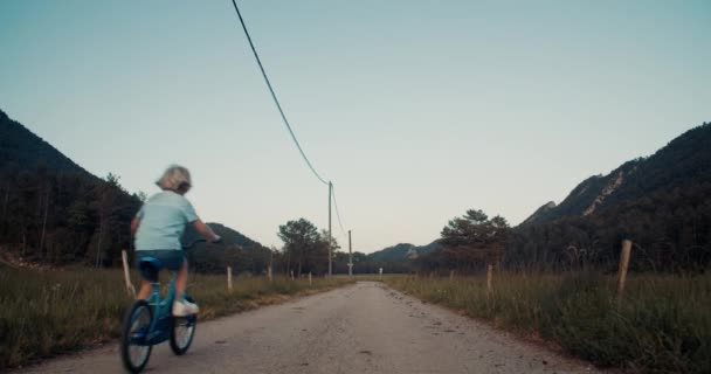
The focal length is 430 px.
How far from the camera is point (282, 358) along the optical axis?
4.17m

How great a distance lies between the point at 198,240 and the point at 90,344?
2.17 m

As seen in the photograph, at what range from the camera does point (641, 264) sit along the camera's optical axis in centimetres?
656

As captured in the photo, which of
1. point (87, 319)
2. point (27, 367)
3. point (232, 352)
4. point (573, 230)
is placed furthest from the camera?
point (573, 230)

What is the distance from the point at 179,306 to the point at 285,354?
1153 mm

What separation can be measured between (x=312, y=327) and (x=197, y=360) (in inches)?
111

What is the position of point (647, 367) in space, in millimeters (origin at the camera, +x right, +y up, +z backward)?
(2387, -1478, -3531)

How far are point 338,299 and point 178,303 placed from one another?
1222 cm

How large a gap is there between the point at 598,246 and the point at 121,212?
55575 mm

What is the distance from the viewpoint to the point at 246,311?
34.2 ft

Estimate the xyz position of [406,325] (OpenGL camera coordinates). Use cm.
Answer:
(86, -234, -729)

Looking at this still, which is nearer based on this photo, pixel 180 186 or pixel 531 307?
pixel 180 186

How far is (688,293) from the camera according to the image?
15.3 ft

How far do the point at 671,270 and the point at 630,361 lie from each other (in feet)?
10.2

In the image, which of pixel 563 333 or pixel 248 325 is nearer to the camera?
pixel 563 333

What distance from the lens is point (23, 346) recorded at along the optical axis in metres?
4.12

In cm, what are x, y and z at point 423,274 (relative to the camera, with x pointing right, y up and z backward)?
(515, -656, -3250)

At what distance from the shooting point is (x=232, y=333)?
6.09 metres

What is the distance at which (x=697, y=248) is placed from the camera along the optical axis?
6.29m

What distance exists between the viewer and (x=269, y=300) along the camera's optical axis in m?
14.0

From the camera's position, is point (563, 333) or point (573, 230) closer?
point (563, 333)

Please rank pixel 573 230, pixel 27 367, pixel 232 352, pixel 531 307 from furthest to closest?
pixel 573 230, pixel 531 307, pixel 232 352, pixel 27 367

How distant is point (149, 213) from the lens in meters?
3.82
